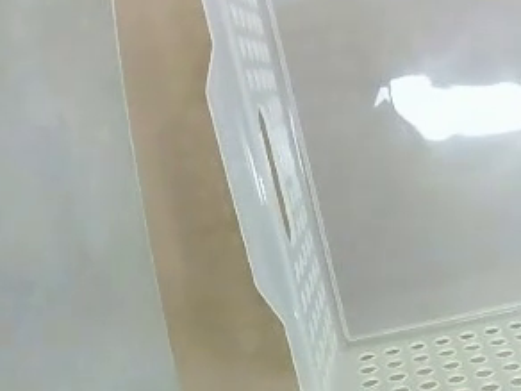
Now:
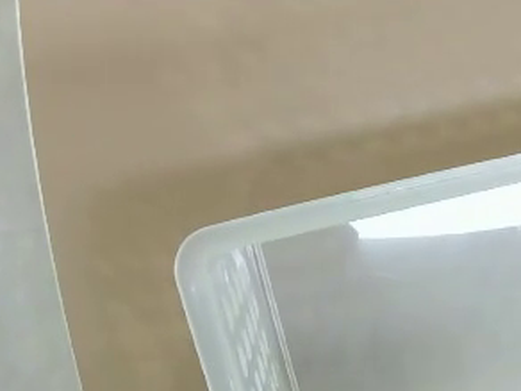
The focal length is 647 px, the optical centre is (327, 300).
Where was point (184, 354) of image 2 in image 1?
[203, 49]
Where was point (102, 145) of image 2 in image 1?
out of view
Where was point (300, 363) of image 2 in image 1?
[292, 56]
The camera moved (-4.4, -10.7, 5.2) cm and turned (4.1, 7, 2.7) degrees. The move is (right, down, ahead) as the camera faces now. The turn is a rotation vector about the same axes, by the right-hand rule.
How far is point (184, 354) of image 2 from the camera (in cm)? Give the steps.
Match in image 1: (203, 49)
Lens distortion: too large to triangulate
Estimated depth ≈ 21.7 cm
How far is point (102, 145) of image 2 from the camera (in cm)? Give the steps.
Match in image 1: out of view, so can't triangulate
Estimated depth ≈ 19.7 cm
